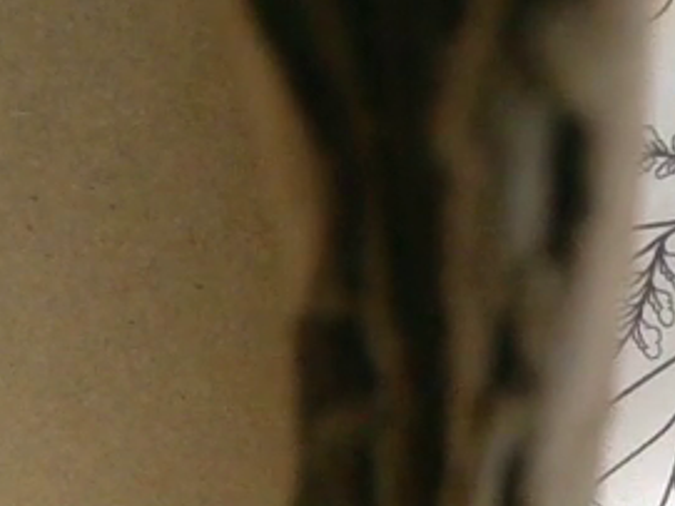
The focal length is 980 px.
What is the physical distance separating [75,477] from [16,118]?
1.86 inches

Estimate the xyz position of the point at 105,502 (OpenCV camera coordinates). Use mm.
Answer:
(-29, 32, 129)

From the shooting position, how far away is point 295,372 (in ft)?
0.383

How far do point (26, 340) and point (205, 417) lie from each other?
0.023m

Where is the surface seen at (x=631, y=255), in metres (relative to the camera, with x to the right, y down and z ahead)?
(0.032, 0.000, 0.104)

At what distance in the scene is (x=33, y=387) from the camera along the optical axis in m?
0.123

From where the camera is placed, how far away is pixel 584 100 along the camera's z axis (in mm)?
96

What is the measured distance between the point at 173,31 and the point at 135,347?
3.8 cm

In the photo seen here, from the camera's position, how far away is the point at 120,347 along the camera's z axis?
119mm

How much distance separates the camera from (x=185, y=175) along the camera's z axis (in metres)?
0.108

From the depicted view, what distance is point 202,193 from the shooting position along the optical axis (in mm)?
109

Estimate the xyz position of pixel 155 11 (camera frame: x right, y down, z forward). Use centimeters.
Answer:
(-1.8, -2.4, 10.1)

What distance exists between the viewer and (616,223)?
0.102 metres

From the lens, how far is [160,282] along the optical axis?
0.375ft

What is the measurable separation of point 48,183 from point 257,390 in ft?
0.110

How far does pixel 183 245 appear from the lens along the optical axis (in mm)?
112
